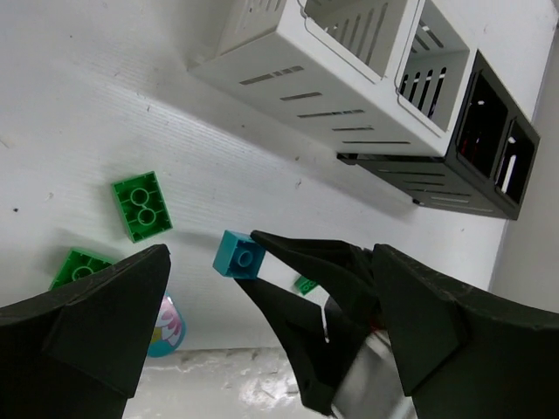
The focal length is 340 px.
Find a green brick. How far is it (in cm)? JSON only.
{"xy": [138, 195], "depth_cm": 25.6}
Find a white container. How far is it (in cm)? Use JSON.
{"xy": [368, 76], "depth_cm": 21.8}
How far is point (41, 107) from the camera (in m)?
0.23
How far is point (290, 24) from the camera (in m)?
0.18
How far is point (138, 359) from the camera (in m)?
0.12
